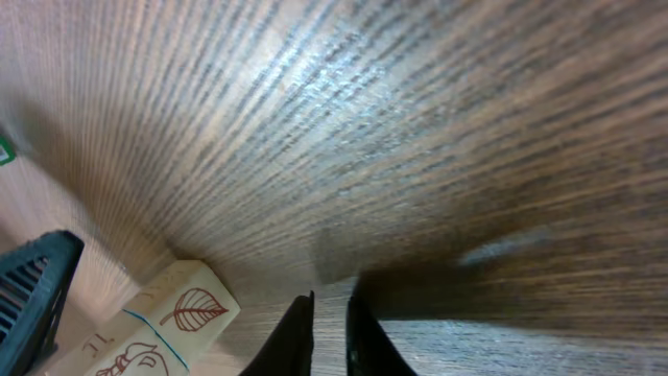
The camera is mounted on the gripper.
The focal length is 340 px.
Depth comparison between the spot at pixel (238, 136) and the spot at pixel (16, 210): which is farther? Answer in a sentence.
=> In terms of distance to the camera, between the spot at pixel (238, 136) and the spot at pixel (16, 210) the larger belongs to the spot at pixel (16, 210).
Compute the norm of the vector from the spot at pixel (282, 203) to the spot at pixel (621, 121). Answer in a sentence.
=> The Euclidean distance from the spot at pixel (282, 203) to the spot at pixel (621, 121) measures 2.7 inches.
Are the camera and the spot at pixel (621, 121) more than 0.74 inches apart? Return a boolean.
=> True
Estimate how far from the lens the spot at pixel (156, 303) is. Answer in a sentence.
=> The spot at pixel (156, 303) lies at roughly 5.1 inches from the camera.
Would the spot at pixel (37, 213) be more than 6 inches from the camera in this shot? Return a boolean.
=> True
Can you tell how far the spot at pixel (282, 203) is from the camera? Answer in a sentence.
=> From the viewpoint of this photo, the spot at pixel (282, 203) is 3.5 inches away.
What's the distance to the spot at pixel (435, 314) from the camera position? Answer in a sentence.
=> In this image, the depth of the spot at pixel (435, 314) is roughly 3.1 inches.
